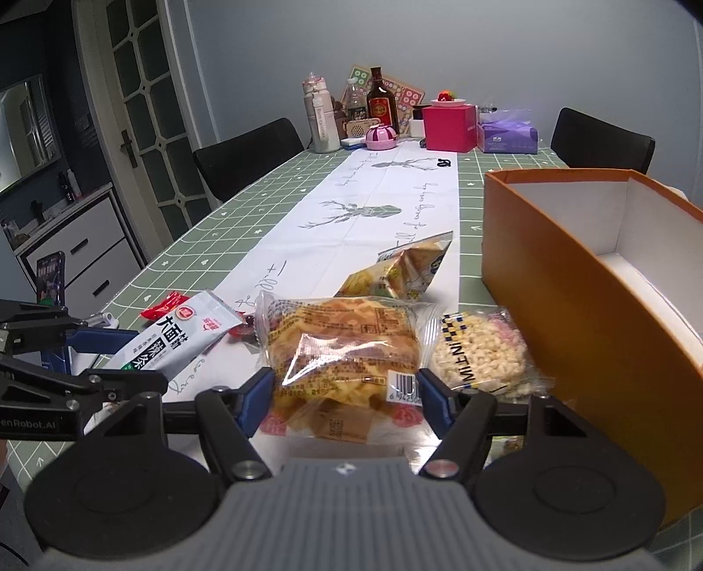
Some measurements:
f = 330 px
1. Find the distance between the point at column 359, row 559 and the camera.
The depth is 0.035 m.
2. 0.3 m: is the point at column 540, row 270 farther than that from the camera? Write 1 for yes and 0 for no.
0
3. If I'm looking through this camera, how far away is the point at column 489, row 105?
The depth is 0.880 m.
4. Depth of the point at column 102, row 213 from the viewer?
Its depth is about 1.513 m.
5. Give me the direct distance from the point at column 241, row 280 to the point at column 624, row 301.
Close to 0.397 m.
